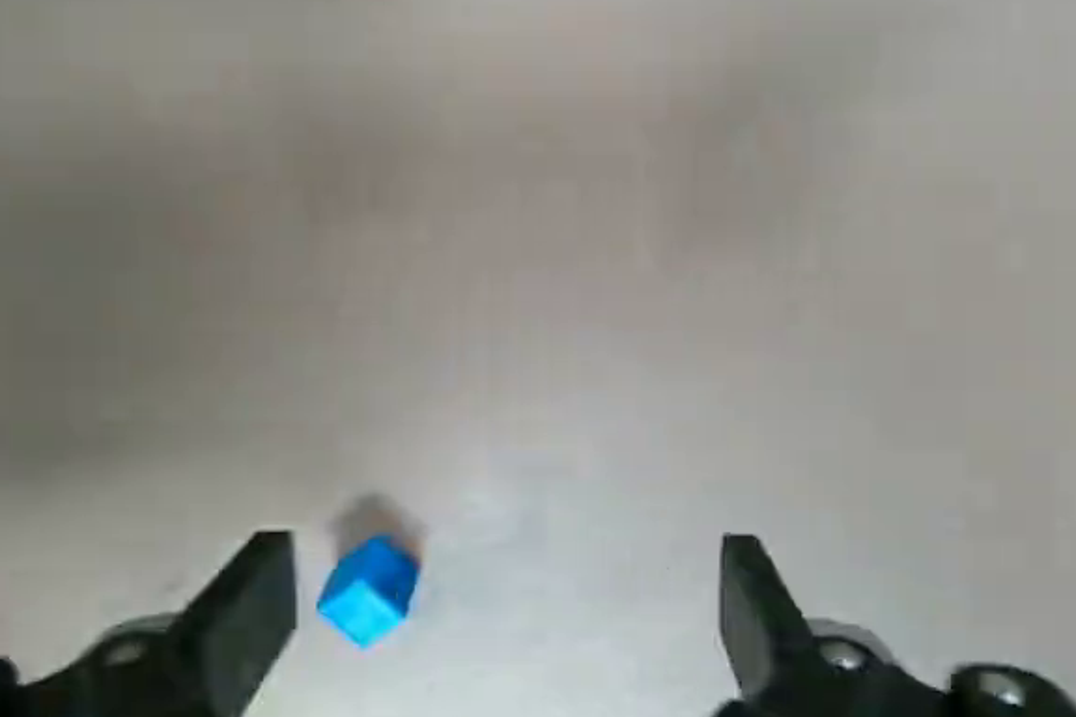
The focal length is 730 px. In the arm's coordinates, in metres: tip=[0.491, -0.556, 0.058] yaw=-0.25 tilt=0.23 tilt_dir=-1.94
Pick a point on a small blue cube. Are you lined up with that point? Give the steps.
Small blue cube: at (367, 594)
Spot straight below the gripper: (531, 411)
Offset right in the image: about -0.048 m
Offset up in the image: about -0.053 m
Image right, in the arm's axes = (cos(yaw), sin(yaw)) = (cos(-0.25), sin(-0.25)) = (0.969, -0.247)
Image up, in the arm's axes = (-sin(yaw), cos(yaw)) = (0.247, 0.969)
Move = offset right * image right + offset up * image up = -0.048 * (0.969, -0.247) + (-0.053) * (0.247, 0.969) = (-0.060, -0.040) m
New position = tip + move = (0.491, -0.556) + (-0.060, -0.040) = (0.431, -0.596) m
Distance to move = sqrt((-0.060)^2 + (-0.040)^2) = 0.072 m
Lined up (within 0.02 m)? 0.072 >= 0.02, so no
